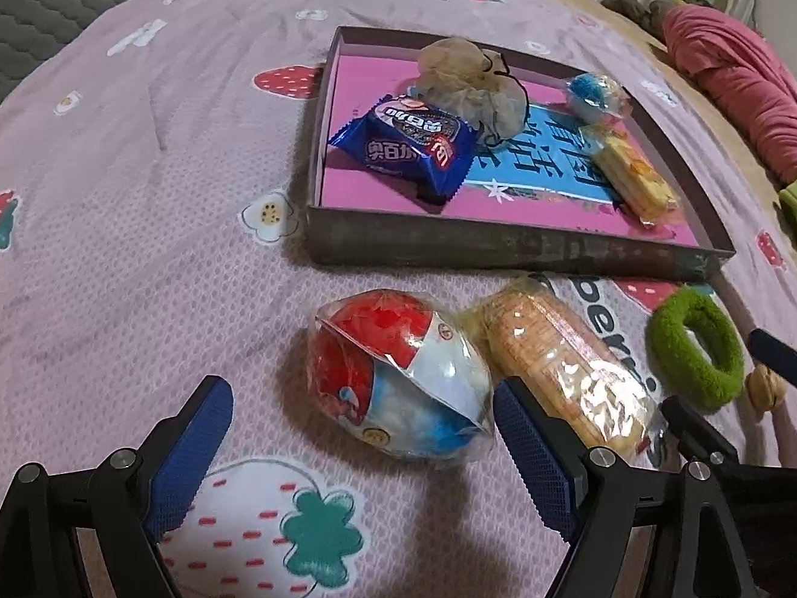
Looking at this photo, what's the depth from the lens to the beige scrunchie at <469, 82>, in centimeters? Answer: 22.9 centimeters
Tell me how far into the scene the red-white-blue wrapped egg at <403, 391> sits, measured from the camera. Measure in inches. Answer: 3.9 inches
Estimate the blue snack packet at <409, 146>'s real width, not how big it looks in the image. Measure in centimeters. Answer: 6.8 centimeters
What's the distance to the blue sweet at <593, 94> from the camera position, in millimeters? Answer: 245 millimeters
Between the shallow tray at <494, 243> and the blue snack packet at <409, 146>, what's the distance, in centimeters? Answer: 6.9 centimeters
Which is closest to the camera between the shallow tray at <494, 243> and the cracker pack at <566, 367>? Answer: the cracker pack
